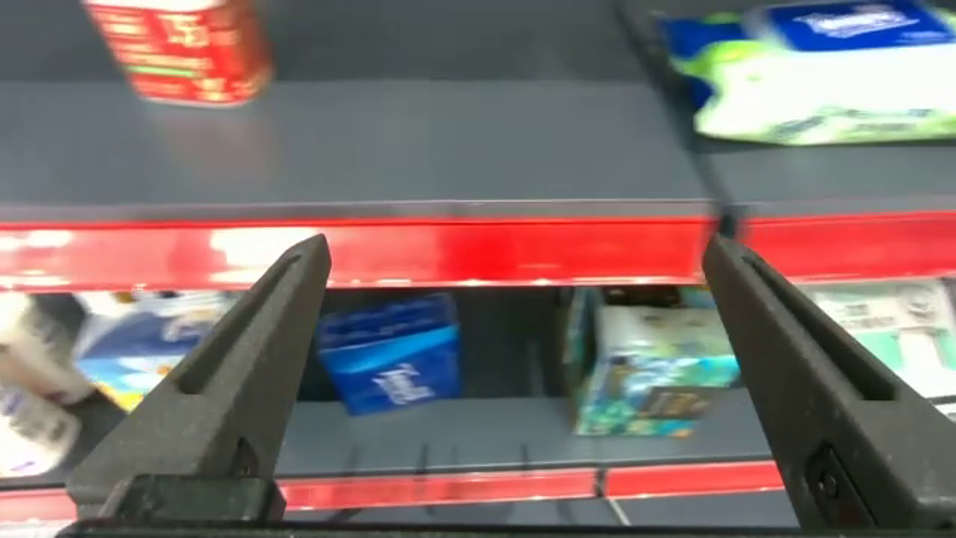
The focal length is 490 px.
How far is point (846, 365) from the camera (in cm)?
8.5
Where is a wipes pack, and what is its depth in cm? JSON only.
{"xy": [828, 72], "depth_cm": 27.7}
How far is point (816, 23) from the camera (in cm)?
29.6
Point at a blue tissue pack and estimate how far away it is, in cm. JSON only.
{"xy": [386, 348], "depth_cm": 49.3}
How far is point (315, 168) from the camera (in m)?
0.285
